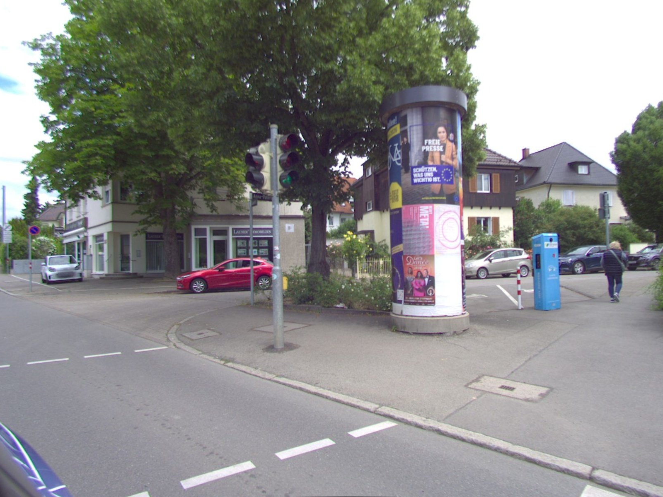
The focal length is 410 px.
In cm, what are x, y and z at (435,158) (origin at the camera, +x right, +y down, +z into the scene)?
(179, -150, 704)

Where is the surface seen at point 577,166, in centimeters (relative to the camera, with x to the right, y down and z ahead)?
(2274, -741, 3719)

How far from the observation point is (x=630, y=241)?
86.7ft

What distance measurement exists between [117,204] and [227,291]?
11.8m

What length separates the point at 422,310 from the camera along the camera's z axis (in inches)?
274

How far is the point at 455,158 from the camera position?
7.06m

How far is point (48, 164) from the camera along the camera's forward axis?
61.1 feet

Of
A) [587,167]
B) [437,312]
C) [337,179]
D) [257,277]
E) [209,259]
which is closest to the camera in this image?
[437,312]

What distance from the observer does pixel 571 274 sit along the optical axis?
70.9 ft

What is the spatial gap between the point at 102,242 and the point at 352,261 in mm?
16291

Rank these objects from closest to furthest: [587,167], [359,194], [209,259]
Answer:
[359,194]
[209,259]
[587,167]

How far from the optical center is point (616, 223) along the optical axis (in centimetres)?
3757

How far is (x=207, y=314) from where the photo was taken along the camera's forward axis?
38.3ft

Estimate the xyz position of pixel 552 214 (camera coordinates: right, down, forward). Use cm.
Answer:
(1584, -234, 2887)

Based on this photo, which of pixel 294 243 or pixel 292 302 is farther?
pixel 294 243

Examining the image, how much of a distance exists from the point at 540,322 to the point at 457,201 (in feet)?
11.3

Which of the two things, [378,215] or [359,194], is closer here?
[359,194]

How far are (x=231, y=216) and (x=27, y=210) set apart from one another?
7570 centimetres

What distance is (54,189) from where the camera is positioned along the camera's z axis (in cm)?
2007

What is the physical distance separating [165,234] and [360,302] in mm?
20592

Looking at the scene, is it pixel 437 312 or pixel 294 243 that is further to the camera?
pixel 294 243

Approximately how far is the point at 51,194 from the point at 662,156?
37.5 m

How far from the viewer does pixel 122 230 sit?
25045mm
